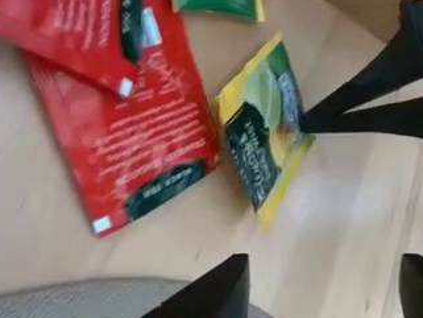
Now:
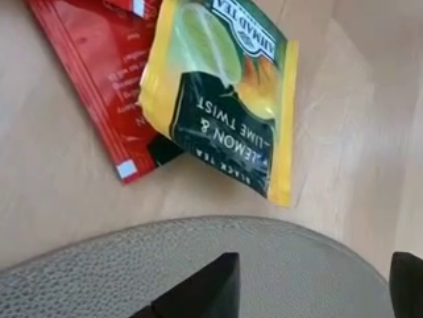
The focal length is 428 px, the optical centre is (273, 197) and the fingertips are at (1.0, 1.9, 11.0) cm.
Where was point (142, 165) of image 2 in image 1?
[117, 221]
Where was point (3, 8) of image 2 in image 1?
[0, 69]
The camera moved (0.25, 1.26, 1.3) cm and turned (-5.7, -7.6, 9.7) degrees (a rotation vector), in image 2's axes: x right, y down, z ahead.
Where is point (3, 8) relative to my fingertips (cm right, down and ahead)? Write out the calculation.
Match in image 1: (0, 69)
Lens distortion: small
Corrected for the turn = (0, 69) rotated by (5.7, 7.6, -9.7) degrees = (48, 75)
Disparity in y = 75 − 8 = 67 px
Pixels from centre = 75 − 197 = -122 px
Depth = (focal length × move down − pixels from centre × move ahead) / disparity = (428 × 1.26 − (-122) × 1.3) / 67 = (539.28 − (-158.6)) / 67 = 697.88 / 67 = 10.4 cm
Right of the camera ≈ -6.7 cm
Down from the camera ≈ -4.7 cm
From the fingertips = (right, down, depth) − fingertips = (-6.7, -4.7, 10.4) − (1.0, 1.9, 11.0) = (-7.7, -6.6, -0.6) cm
Between the fingers? no
